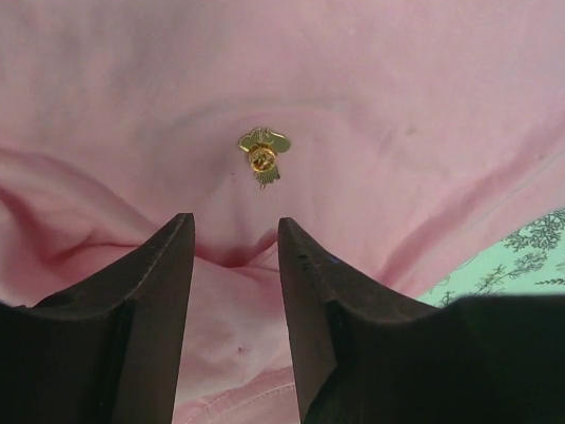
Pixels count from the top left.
Q: In the camera image, which side of the pink garment at (97,57) is the gripper on: left or right? Format: JSON
A: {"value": "right"}
Q: On which side of the small gold brooch at (261,145) does the gripper appear in the picture, right or left? Format: JSON
A: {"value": "left"}
Q: Assuming the small gold brooch at (261,145) stays put, should the pink garment at (97,57) be carried down or up in the picture to reach it? Format: JSON
A: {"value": "down"}
Q: Would the fingertips move past the small gold brooch at (261,145) with the gripper advancing 0.058 meters? Format: JSON
A: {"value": true}
